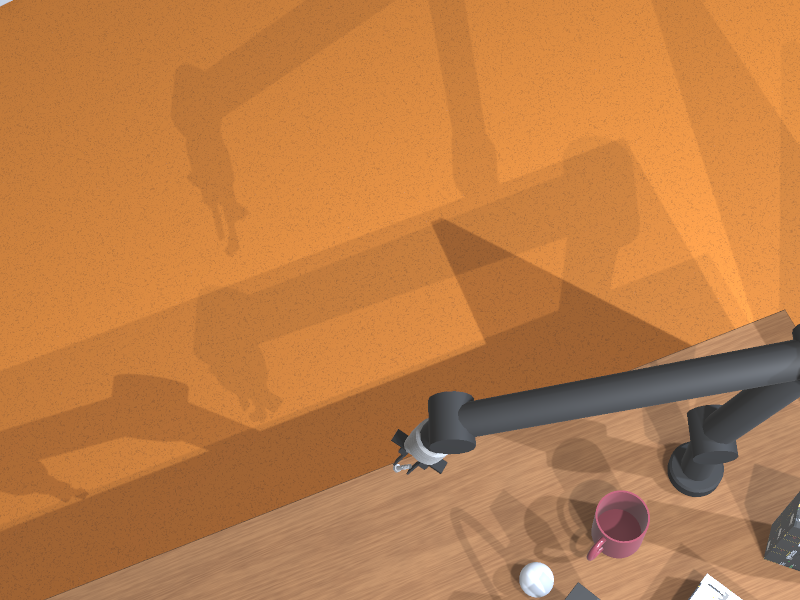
How far away does the ball located at x=536, y=579 sit from the point where this was shot?
Options: 9.7 ft | 3.4 ft | 5.7 ft | 16.3 ft
Answer:
5.7 ft
Could you estimate how far the spot at pixel x=221, y=254 is from the camera?
Options: 9.4 ft | 2.4 ft | 18.3 ft | 4.8 ft
Answer:
9.4 ft
The mug located at x=619, y=524 or the spot at pixel x=251, y=446: which one is nearer the camera?
Options: the spot at pixel x=251, y=446 | the mug located at x=619, y=524
Answer:
the mug located at x=619, y=524
Report the depth value at the spot at pixel x=414, y=454.
Options: 2.5 ft | 12.0 ft | 1.2 ft | 5.5 ft
Answer:
5.5 ft
How far does the camera sit from the spot at pixel x=284, y=593?
Options: 2.9 ft | 6.0 ft
Answer:
6.0 ft
What's the distance between the ball located at x=536, y=579 and the spot at pixel x=605, y=351?
Options: 5.9 ft | 3.2 ft
Answer:
3.2 ft
Is it the spot at pixel x=737, y=596 or the spot at pixel x=66, y=336 that's farther from the camera?
Options: the spot at pixel x=737, y=596 | the spot at pixel x=66, y=336
Answer:
the spot at pixel x=66, y=336
